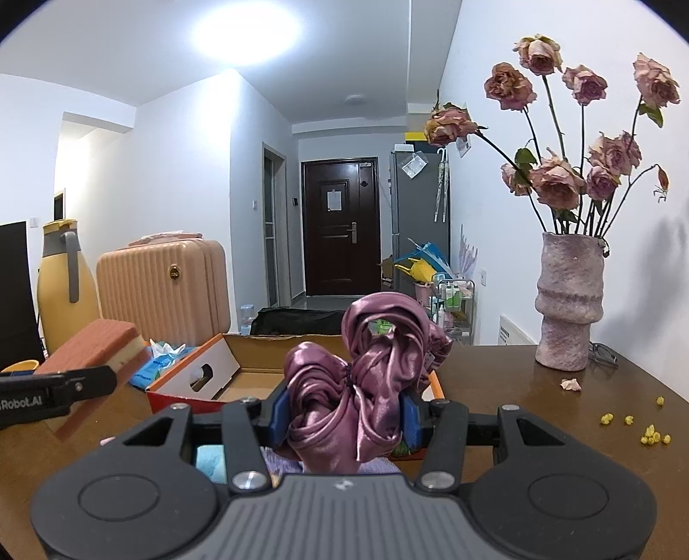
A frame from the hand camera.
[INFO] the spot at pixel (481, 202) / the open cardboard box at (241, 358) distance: 1.75 m
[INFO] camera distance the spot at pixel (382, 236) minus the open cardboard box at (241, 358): 4.07 m
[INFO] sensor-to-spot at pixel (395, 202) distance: 2.88 m
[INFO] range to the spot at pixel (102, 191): 2.75 m
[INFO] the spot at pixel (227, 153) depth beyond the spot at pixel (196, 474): 2.46 m
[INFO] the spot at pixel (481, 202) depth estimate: 1.75 m
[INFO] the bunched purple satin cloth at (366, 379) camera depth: 0.12 m
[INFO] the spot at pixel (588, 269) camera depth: 0.41 m
